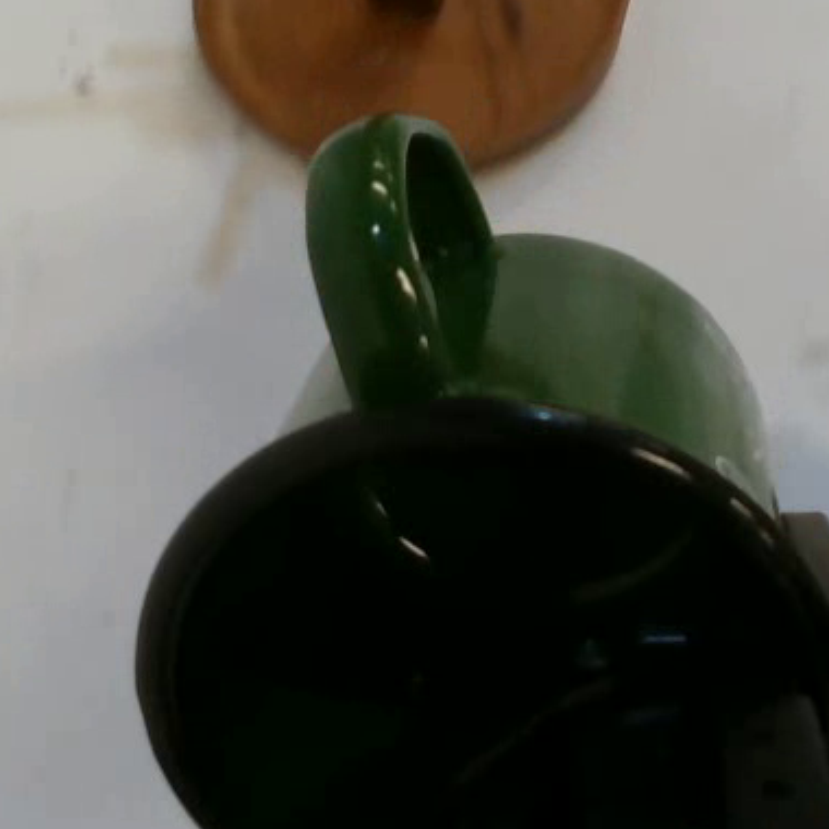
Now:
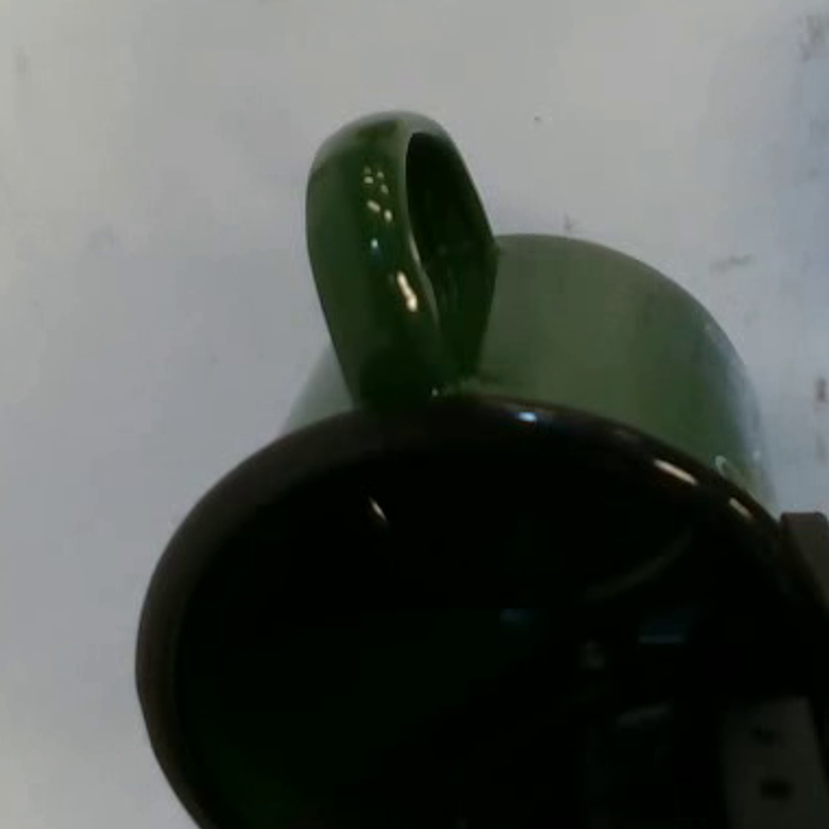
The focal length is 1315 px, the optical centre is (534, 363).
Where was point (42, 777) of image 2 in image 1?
out of view
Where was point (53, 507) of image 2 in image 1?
out of view
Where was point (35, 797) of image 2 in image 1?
out of view
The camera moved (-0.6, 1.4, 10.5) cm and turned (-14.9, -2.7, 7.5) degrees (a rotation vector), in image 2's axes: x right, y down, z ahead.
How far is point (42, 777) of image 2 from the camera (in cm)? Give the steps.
Same point in image 1: out of view, so can't triangulate
Estimated depth ≈ 28.2 cm
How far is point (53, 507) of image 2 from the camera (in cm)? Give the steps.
Same point in image 1: out of view, so can't triangulate
Estimated depth ≈ 28.9 cm
